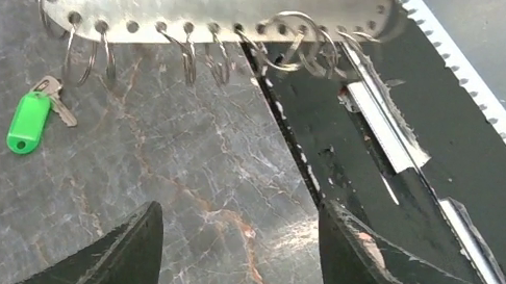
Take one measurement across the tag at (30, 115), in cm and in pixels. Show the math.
Physical size ≈ 4.7 cm
Edge pixels: (18, 153), (38, 93)
Size in pixels = √((38 − 18)² + (153 − 93)²) = 63 px
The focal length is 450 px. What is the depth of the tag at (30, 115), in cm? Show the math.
Distance from the camera = focal length × physical size ÷ size in pixels = 450 × 4.7 ÷ 63 = 33.6 cm
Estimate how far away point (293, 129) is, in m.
0.29
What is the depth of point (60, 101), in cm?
33.1
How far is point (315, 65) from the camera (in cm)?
31.2
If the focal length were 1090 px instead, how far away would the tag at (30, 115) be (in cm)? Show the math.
Distance from the camera = focal length × physical size ÷ size in pixels = 1090 × 4.7 ÷ 63 = 81.3 cm
